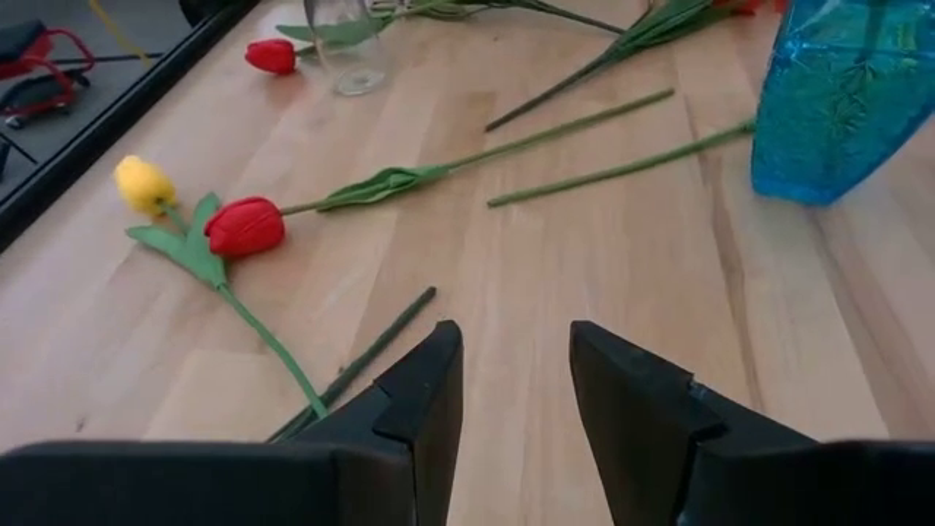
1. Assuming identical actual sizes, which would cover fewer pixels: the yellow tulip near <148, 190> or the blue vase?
the yellow tulip
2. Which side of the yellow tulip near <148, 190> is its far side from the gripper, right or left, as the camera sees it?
left
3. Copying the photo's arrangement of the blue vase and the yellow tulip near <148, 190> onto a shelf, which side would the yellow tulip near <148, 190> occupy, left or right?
left
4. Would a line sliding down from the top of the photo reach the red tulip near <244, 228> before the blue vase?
no
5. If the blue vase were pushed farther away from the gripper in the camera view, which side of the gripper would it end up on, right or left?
right
